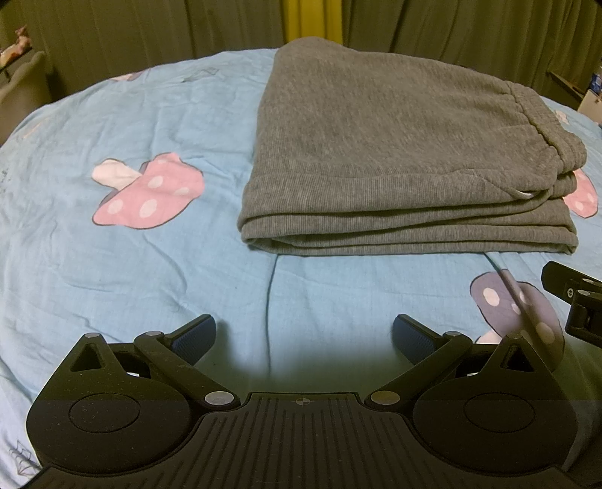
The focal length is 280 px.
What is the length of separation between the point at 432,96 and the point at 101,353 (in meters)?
0.335

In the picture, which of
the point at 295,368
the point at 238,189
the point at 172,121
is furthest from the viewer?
the point at 172,121

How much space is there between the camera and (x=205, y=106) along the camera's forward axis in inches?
12.22

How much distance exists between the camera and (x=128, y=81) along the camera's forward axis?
40.2cm

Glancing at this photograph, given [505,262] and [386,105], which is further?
[386,105]

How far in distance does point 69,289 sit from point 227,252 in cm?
14.4

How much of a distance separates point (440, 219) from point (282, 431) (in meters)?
0.172

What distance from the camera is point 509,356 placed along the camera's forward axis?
0.224 feet

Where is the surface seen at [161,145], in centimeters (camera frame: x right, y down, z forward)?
(-15.7, -11.7, 26.8)

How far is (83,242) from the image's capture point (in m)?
0.196

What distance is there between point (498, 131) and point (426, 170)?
0.439ft

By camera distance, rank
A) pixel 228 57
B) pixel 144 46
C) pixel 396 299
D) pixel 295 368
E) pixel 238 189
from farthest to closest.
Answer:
1. pixel 144 46
2. pixel 228 57
3. pixel 238 189
4. pixel 396 299
5. pixel 295 368

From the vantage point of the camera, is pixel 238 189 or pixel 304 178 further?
pixel 238 189

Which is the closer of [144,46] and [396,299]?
[396,299]

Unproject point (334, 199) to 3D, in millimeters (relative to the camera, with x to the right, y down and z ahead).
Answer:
(19, -31, 171)

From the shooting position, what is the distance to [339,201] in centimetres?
17.0

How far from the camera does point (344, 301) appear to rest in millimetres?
176

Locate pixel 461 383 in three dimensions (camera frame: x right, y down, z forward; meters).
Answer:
(0.041, 0.034, 0.059)

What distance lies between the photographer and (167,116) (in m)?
0.302

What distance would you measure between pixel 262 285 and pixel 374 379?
92mm

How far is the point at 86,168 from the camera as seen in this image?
25.7 centimetres

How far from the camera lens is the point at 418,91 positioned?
246mm

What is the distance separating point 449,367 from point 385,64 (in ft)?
1.031
